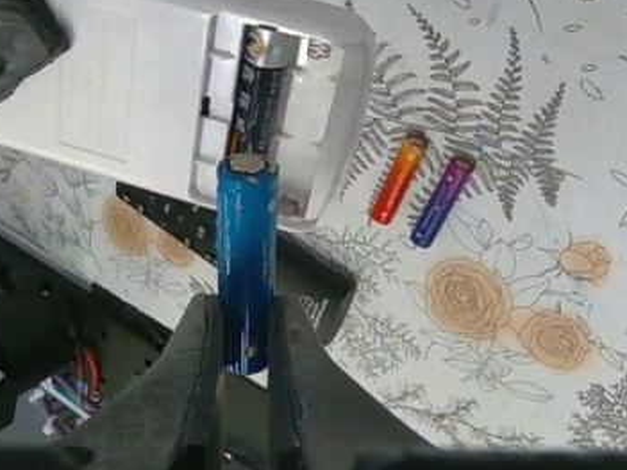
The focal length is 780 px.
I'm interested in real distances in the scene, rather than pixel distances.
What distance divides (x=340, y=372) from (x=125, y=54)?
97 millimetres

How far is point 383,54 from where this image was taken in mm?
330

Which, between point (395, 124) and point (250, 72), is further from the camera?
point (395, 124)

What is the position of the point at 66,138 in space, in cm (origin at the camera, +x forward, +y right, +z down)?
(18.2, -6.0, -2.3)

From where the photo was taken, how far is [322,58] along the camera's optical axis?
160 millimetres

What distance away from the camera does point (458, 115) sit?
322mm

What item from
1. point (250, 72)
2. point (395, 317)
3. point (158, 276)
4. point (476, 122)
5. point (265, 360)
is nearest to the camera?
point (265, 360)

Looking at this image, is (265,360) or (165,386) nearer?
(165,386)

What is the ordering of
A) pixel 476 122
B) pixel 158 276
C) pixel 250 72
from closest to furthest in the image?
pixel 250 72, pixel 476 122, pixel 158 276

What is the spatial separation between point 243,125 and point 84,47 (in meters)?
0.039

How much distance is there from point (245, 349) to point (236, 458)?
1.169 feet

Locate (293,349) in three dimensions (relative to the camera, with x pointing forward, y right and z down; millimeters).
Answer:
(109, -3, 16)

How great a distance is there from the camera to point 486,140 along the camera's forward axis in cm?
31.9

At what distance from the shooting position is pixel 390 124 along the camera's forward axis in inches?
13.41

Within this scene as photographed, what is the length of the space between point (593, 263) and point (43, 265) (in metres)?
0.362

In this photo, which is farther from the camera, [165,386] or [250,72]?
[250,72]

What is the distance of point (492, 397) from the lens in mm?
364

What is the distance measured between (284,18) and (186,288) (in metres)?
0.314

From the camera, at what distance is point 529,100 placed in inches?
11.99

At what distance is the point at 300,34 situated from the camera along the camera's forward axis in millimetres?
157

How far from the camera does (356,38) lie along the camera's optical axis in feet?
0.521

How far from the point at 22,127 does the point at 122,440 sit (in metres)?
0.127

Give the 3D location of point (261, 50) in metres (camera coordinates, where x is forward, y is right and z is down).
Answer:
(0.162, -0.011, -0.039)
